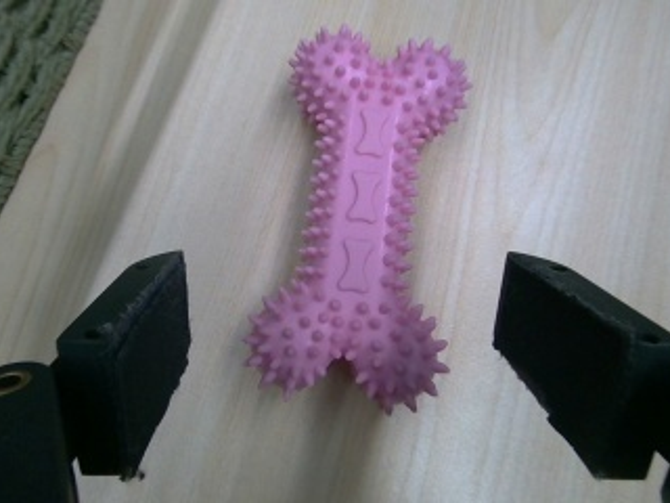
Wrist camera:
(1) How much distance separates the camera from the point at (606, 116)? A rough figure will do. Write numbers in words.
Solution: eighteen centimetres
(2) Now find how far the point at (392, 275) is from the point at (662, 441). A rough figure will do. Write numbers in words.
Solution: seven centimetres
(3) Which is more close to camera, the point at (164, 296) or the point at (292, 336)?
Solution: the point at (164, 296)
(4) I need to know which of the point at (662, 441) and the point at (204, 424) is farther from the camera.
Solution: the point at (204, 424)
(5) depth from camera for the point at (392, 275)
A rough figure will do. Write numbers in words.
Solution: thirteen centimetres
